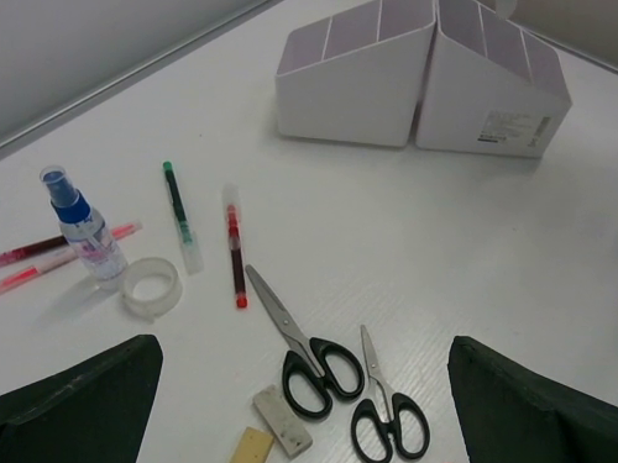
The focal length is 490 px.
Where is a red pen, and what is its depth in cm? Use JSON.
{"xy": [231, 199], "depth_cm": 48.3}
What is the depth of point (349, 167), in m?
0.510
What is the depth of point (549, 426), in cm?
8.5
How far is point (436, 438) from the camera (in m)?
0.362
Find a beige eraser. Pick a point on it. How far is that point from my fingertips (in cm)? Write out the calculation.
Where the fingertips would meet: pixel (302, 345), depth ≈ 14.9 cm
Beige eraser: pixel (250, 456), depth ≈ 34.4 cm
Ahead = object depth - fingertip depth = 34.4 - 14.9 = 19.5 cm
Right of the fingertips ≈ -4.5 cm
Down from the fingertips ≈ 10.1 cm
Distance = √(ahead² + right² + down²) = √(19.5² + (-4.5)² + 10.1²) = 22.4 cm
